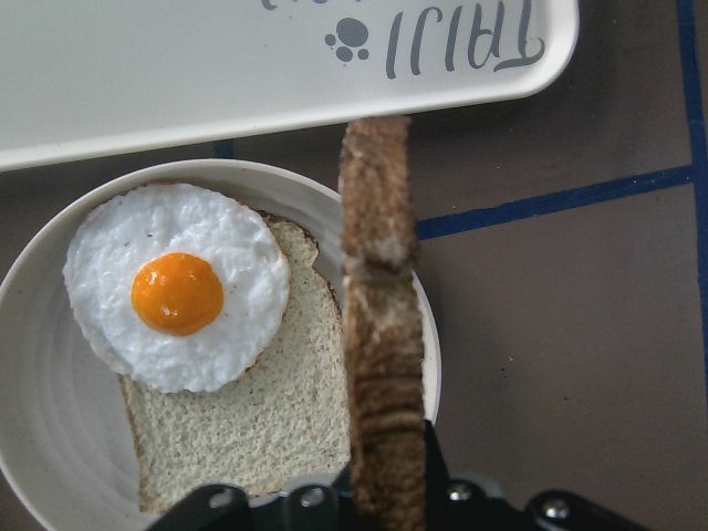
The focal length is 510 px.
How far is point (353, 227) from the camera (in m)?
0.10
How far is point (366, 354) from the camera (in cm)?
9.7
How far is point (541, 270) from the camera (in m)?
0.27
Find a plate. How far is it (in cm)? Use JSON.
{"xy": [68, 458], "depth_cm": 23.2}
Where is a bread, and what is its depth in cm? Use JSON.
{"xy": [379, 242], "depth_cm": 9.7}
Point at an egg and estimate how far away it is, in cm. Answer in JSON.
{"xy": [178, 271], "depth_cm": 20.8}
